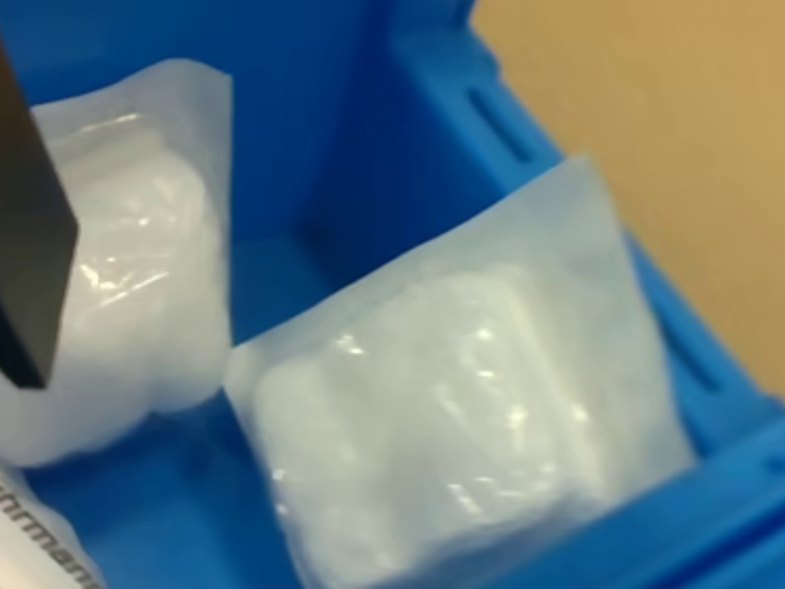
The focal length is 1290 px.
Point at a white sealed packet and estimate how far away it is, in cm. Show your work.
Position in the image: (447, 420)
Opposite edges: (276, 510), (648, 303)
Apparent size = sqrt((648 - 276)^2 + (510 - 303)^2) = 426 px
Actual size: about 7.7 cm
Distance = focal length * actual size / apparent size = 1290 * 7.7 / 426 = 23.3 cm
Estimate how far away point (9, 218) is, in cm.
10.7
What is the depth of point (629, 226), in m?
0.321
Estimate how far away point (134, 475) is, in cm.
26.2
